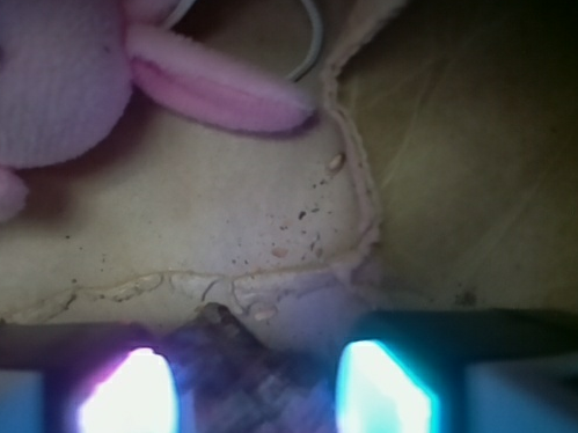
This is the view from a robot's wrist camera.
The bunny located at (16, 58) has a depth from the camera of 46 mm.
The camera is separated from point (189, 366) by 73 mm.
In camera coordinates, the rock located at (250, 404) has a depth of 73 mm.
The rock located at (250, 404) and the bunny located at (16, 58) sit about 71 mm from each other.
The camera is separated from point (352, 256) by 77 mm.
